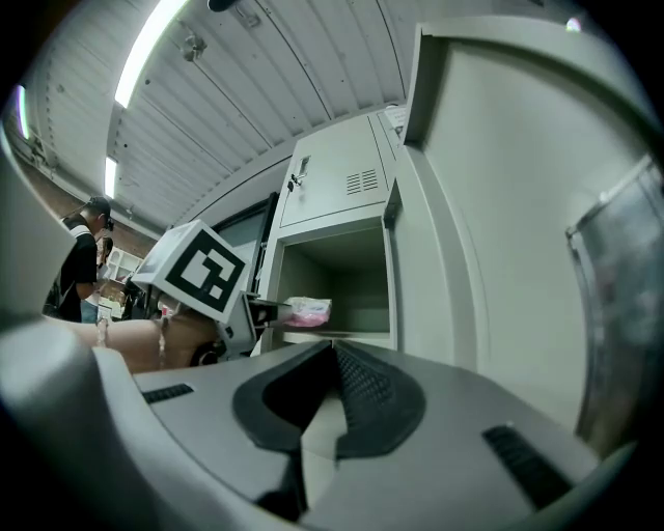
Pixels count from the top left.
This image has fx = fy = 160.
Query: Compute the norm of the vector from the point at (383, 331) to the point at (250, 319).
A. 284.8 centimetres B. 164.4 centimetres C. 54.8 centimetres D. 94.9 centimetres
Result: C
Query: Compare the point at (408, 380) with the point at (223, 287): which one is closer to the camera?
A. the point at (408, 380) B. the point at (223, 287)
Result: A
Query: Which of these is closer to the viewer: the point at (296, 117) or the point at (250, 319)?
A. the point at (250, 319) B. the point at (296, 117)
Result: A
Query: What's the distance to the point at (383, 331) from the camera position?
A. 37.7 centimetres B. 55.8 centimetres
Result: B
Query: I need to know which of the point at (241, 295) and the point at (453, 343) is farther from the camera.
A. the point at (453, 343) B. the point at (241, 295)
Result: B
